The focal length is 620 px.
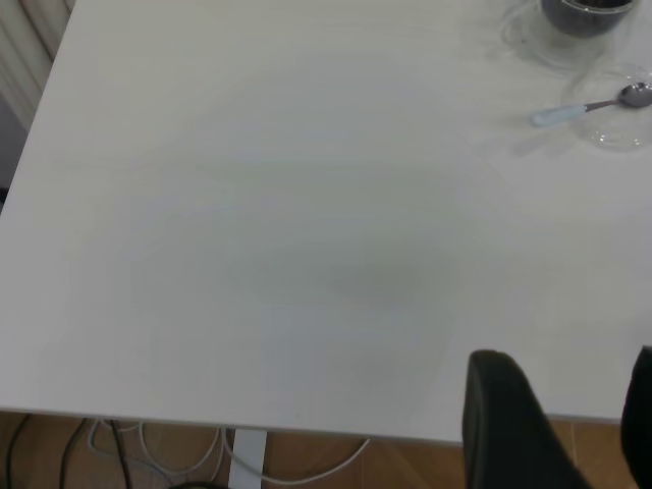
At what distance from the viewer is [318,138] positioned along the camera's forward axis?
55.1cm

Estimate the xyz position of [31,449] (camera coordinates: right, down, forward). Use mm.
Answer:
(-614, 404, 1283)

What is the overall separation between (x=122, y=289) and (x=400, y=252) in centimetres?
22.3

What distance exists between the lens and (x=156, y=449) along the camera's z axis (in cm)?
128.6

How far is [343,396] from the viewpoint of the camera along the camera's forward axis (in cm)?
45.5

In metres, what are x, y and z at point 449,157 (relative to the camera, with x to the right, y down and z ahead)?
(0.101, -0.082, 0.539)

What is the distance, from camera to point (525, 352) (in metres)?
0.465

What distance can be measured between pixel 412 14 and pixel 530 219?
24.0cm

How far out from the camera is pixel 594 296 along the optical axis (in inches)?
18.98

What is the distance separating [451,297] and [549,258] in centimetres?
8.6

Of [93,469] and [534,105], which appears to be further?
[93,469]

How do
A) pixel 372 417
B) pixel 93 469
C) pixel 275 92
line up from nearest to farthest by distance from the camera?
pixel 372 417 < pixel 275 92 < pixel 93 469

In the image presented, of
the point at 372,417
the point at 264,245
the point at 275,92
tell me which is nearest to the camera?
the point at 372,417

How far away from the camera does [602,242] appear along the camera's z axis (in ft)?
1.645

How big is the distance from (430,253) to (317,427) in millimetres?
163

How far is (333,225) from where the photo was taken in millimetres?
514

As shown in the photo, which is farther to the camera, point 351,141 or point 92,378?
point 351,141

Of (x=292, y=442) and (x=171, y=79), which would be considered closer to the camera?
(x=171, y=79)

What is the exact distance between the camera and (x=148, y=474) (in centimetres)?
126.6

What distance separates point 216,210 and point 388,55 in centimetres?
22.1

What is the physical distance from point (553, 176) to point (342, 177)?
177 millimetres

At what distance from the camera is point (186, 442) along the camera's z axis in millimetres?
1292

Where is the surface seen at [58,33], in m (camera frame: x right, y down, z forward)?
(-0.299, -0.239, 0.687)
